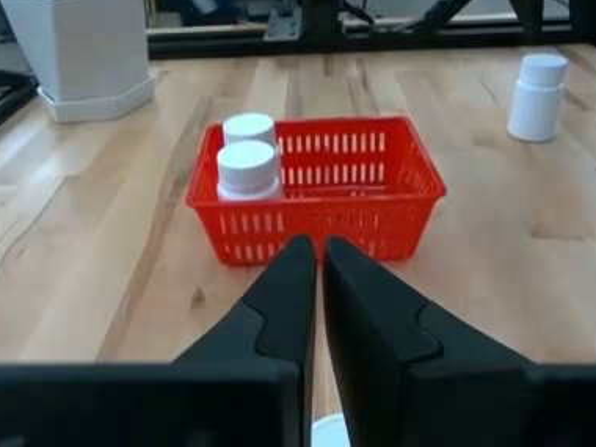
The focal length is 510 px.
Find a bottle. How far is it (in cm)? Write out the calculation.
Position in the image: (538, 94)
Endpoints: (530, 140), (546, 55)
Size in the image = √((546 - 530)² + (140 - 55)²) = 86 px
True size ≈ 7.7 cm
Depth = focal length · true size / size in the image = 510 · 7.7 / 86 = 45.7 cm
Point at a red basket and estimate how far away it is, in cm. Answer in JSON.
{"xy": [356, 204], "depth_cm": 29.6}
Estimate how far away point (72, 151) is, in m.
0.502
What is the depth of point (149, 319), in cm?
30.6
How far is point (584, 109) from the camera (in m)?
0.524
